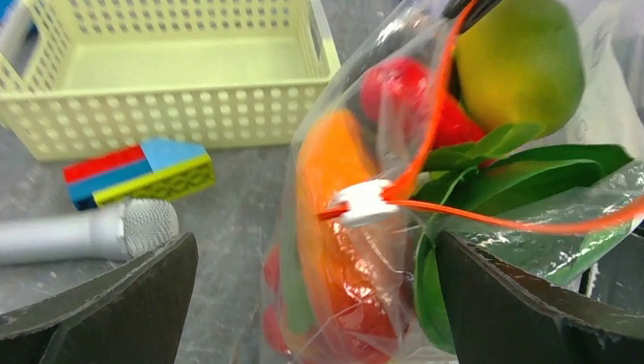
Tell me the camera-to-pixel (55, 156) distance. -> 374 mm.
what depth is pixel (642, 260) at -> 354 mm.
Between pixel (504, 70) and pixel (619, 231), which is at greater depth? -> Pixel (504, 70).
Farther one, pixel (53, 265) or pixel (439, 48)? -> Pixel (53, 265).
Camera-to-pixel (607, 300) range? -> 328 mm.
